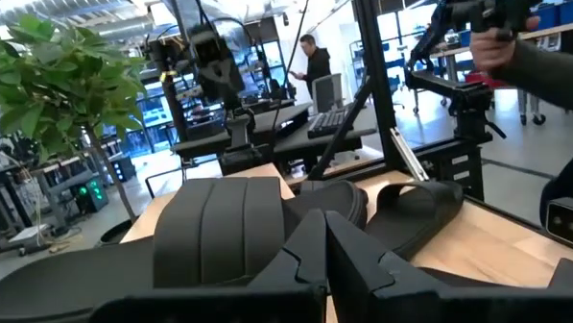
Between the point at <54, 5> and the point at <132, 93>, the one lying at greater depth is the point at <54, 5>.
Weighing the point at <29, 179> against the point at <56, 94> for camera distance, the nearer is the point at <56, 94>.
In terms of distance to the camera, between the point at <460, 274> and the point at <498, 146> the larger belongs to the point at <498, 146>.
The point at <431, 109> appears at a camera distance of 3.8 metres.
